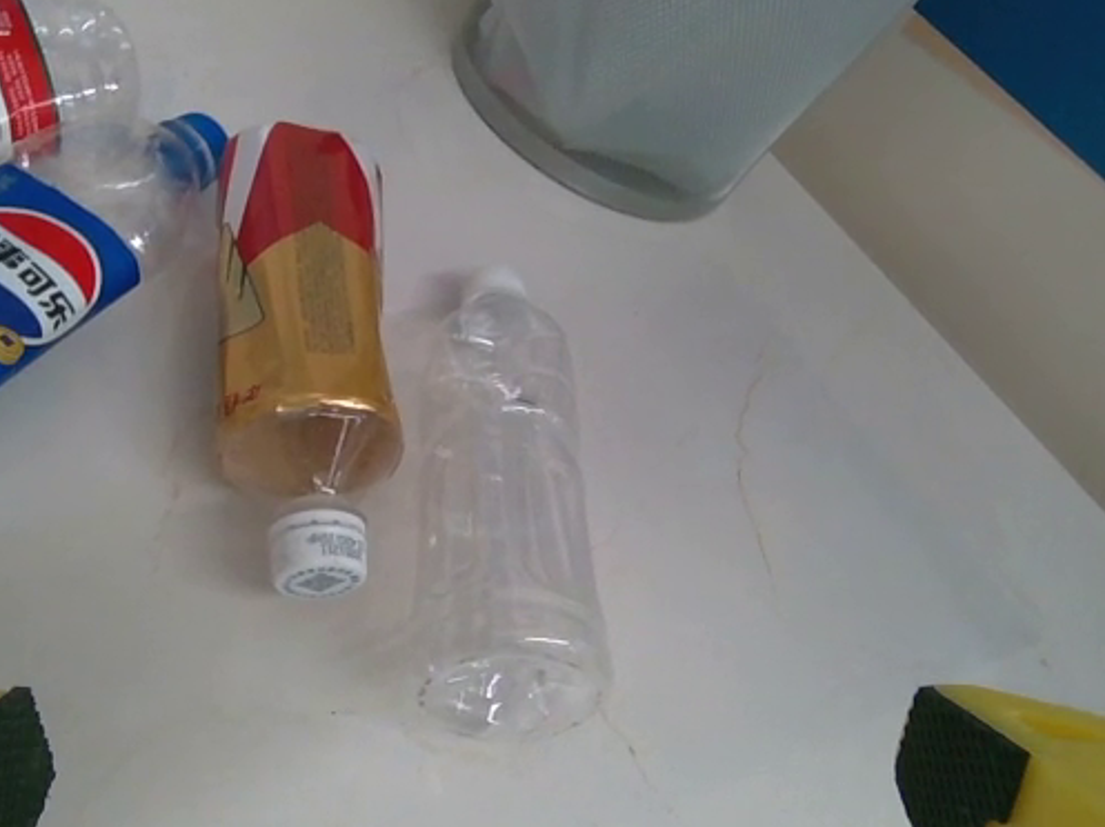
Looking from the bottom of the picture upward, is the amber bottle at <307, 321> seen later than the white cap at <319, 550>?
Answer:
Yes
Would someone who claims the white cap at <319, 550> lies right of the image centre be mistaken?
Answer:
Yes
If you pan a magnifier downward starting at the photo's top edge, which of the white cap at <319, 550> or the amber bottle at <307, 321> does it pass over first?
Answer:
The amber bottle
